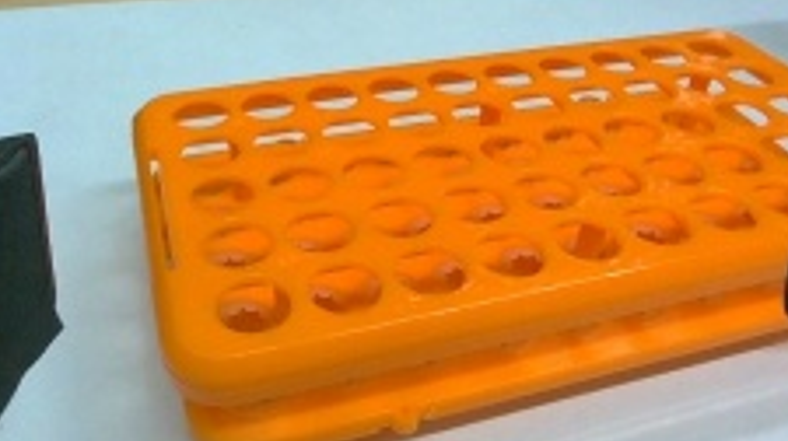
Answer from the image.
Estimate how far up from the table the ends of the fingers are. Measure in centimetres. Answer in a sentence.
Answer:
I'd estimate 11.4cm.
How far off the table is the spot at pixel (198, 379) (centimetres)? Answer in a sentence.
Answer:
It's 4.4cm up.
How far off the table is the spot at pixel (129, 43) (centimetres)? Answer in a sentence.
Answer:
Its height is 0.0cm.
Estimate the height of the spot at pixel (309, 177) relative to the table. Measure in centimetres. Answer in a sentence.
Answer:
It's 4.5cm up.
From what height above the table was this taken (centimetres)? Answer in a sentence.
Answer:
It's 18.2cm up.
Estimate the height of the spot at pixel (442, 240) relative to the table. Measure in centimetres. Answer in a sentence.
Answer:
Its height is 4.8cm.
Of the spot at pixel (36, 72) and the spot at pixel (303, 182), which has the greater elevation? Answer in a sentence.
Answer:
It's the spot at pixel (303, 182).
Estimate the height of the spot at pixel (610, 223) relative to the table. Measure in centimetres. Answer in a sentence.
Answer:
Its height is 4.9cm.
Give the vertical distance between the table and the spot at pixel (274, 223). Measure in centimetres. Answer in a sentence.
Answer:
Its height is 4.7cm.
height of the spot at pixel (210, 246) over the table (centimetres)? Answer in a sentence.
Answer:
It's 4.6cm up.
